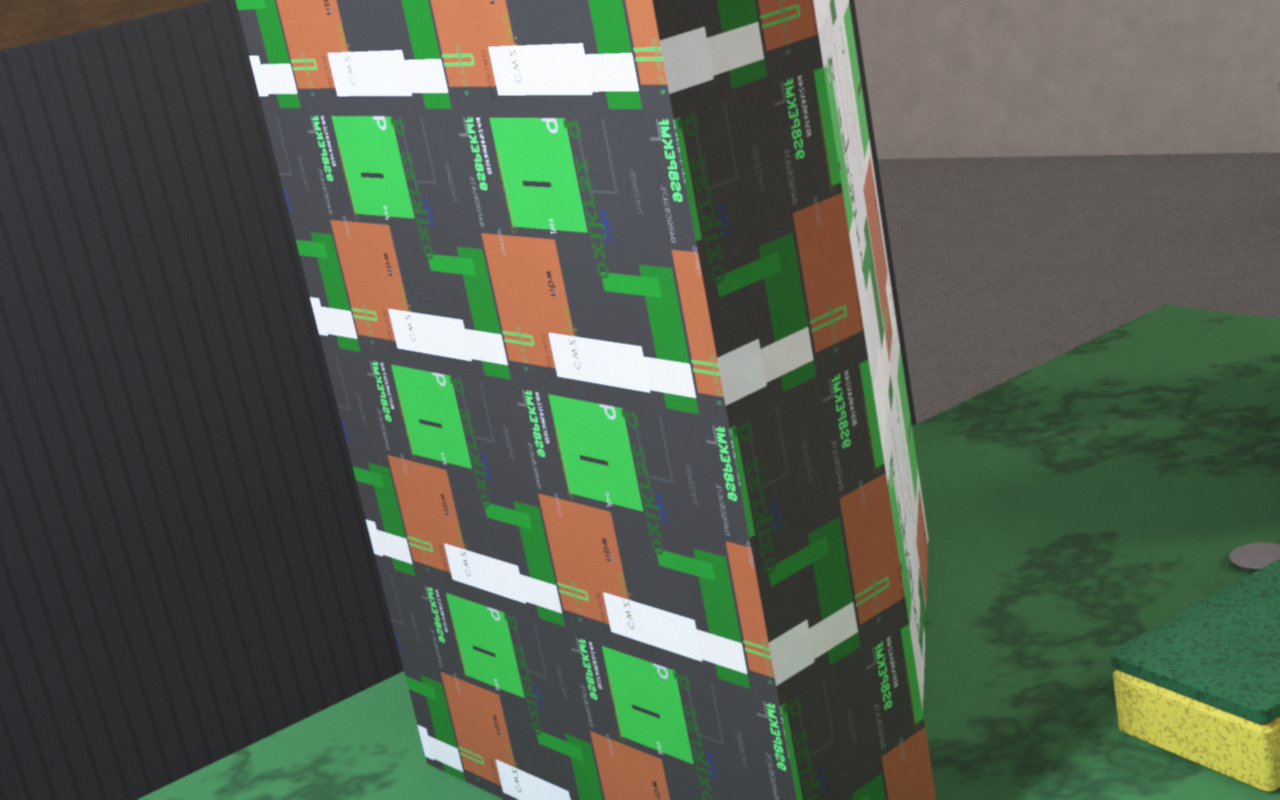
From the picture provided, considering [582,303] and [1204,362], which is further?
[1204,362]

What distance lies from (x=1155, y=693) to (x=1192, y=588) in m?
0.113

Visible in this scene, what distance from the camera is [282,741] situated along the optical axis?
669mm

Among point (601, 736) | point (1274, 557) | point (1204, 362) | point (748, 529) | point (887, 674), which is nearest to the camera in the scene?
point (748, 529)

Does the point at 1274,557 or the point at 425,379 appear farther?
the point at 1274,557

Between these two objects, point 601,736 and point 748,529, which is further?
point 601,736

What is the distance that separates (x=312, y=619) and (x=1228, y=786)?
1.677 feet

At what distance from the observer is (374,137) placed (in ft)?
1.705

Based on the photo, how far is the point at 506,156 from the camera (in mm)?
476

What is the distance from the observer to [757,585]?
0.460 metres

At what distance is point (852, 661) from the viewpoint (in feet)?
1.599

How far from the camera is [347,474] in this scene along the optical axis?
3.017ft

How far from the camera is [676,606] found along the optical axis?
489 mm

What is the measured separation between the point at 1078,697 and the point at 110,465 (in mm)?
463

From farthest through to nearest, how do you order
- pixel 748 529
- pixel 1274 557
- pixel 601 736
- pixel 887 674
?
pixel 1274 557 → pixel 601 736 → pixel 887 674 → pixel 748 529

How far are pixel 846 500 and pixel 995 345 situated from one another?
286.9 cm

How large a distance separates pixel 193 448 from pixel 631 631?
0.416 meters

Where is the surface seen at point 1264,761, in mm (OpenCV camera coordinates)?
(176, 102, 519)

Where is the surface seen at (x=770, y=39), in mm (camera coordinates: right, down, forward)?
(31, -86, 440)

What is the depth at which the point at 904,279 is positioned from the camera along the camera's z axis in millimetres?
3788

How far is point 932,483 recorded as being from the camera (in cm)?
78.5

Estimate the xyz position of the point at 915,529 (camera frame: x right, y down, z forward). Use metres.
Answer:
(0.100, 0.047, 0.669)

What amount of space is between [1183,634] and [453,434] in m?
0.229
